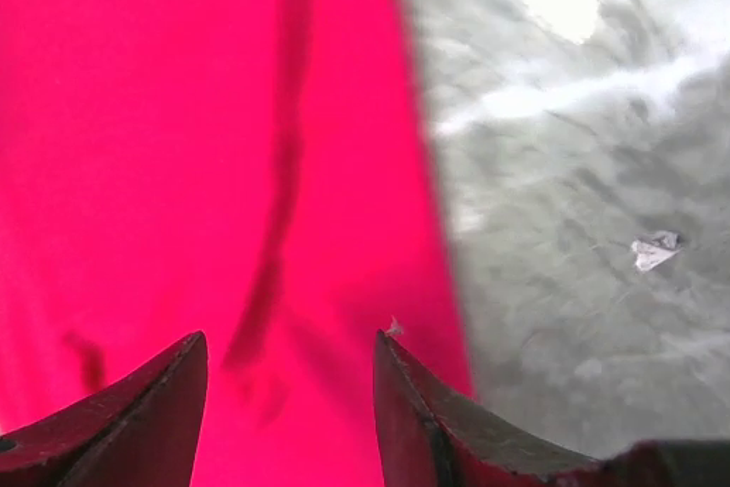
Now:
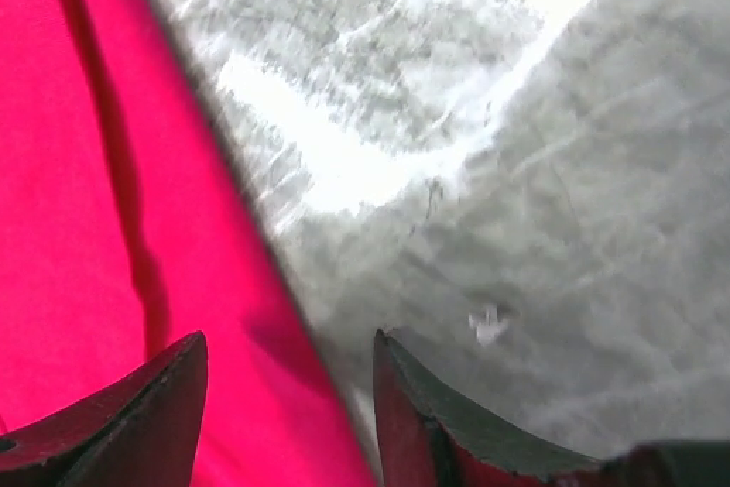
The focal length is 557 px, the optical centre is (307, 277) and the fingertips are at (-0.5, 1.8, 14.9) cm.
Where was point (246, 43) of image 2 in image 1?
out of view
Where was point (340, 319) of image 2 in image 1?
[488, 230]
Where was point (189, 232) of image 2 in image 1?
[348, 122]
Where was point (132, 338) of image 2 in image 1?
[251, 218]
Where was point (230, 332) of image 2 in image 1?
[355, 232]
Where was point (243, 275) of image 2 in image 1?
[394, 173]
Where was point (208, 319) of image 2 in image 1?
[338, 214]
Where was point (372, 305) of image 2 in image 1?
[528, 220]
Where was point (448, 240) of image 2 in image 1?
[635, 162]
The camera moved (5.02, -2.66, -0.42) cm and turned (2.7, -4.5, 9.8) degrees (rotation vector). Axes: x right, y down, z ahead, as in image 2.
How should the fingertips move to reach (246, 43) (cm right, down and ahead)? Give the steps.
Match in image 1: out of view, so can't triangulate
Depth ≈ 13.8 cm
Right of the camera = (x - centre x) · depth / focal length = (246 - 307) · 13.8 / 557 = -1.5 cm
Down from the camera = (y - centre y) · depth / focal length = (43 - 277) · 13.8 / 557 = -5.8 cm
From the fingertips = (right, down, depth) - fingertips = (-1.5, -5.8, 13.8) - (-0.5, 1.8, 14.9) = (-1.0, -7.6, -1.1) cm
If I closed now, would that point be between the fingertips? no
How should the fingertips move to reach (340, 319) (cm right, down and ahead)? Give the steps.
Match in image 1: (488, 230)
Lens distortion: small
Without the rotation = (488, 230) rotated by (-2.7, 4.5, -9.8) degrees = (528, 221)
Shift in x = 528 - 340 = 188 px
Pixels from centre = 528 - 307 = 221 px
Depth = (focal length · move right - pixels from centre · move ahead) / shift = (557 · 5.02 - 221 · (-0.42)) / 188 = (2796.14 - (-92.82)) / 188 = 2888.96 / 188 = 15.4 cm
Right of the camera = (x - centre x) · depth / focal length = (340 - 307) · 15.4 / 557 = 0.9 cm
Down from the camera = (y - centre y) · depth / focal length = (319 - 277) · 15.4 / 557 = 1.2 cm
From the fingertips = (right, down, depth) - fingertips = (0.9, 1.2, 15.4) - (-0.5, 1.8, 14.9) = (1.4, -0.6, 0.5) cm
If I closed now, would that point be between the fingertips? maybe
